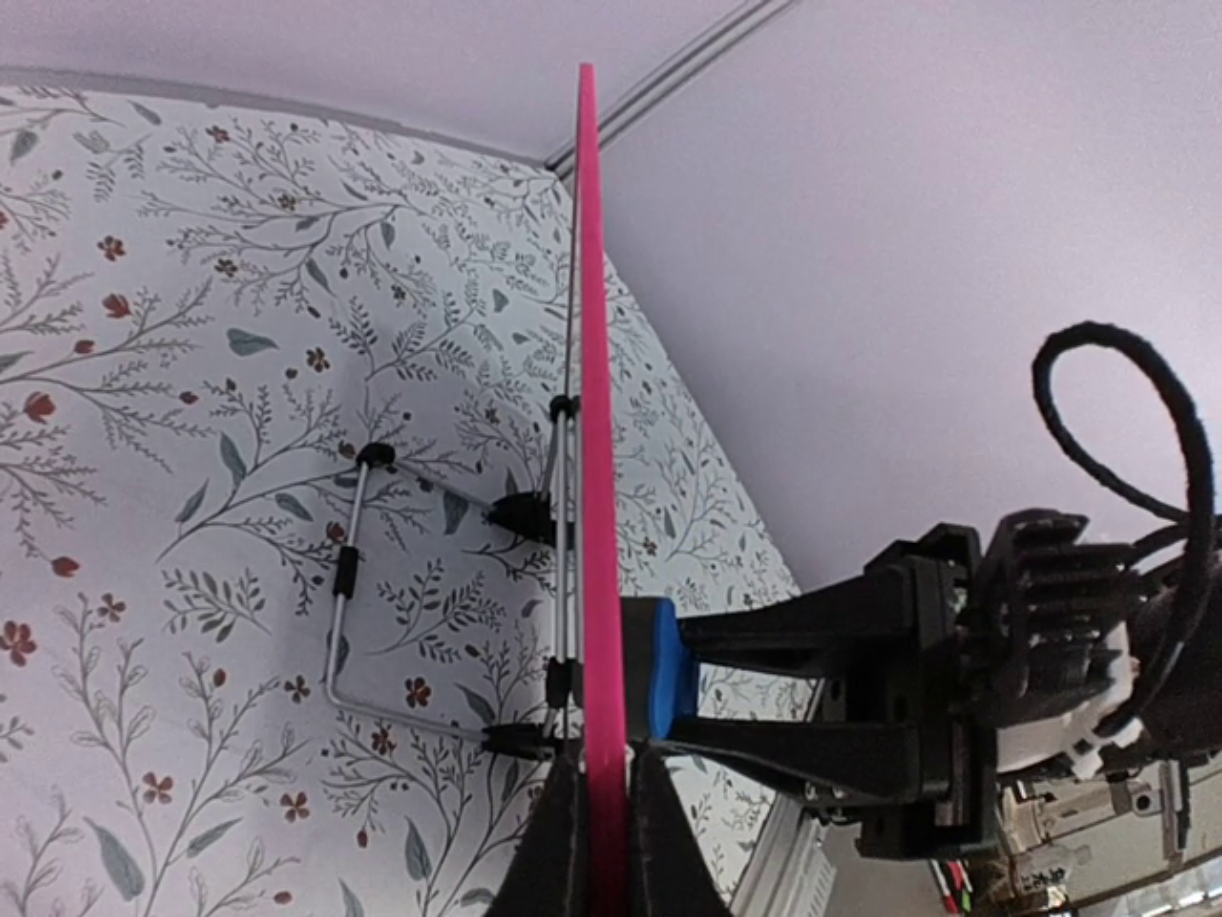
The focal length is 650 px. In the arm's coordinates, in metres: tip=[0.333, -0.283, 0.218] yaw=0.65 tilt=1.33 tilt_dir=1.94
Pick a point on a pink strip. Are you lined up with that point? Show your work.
Pink strip: at (604, 639)
Where the gripper would land if lowered straight down: (206, 824)
Gap right in the image ≈ -0.006 m (measured in the arm's xy plane; from this camera angle, the point appears right of the landing spot)
Gap up in the image ≈ 0.022 m
Image right, in the arm's axes = (cos(yaw), sin(yaw)) = (cos(0.65), sin(0.65)) = (0.796, 0.605)
Image up, in the arm's axes = (-sin(yaw), cos(yaw)) = (-0.605, 0.796)
Move = gap right × image right + gap up × image up = -0.006 × (0.796, 0.605) + 0.022 × (-0.605, 0.796) = (-0.018, 0.014) m
Target = tip + move = (0.333, -0.283) + (-0.018, 0.014) = (0.315, -0.269) m
Length of the move = √((-0.018)² + 0.014²) = 0.023 m
Lined up (within 0.02 m)? 0.023 ≥ 0.02, so no
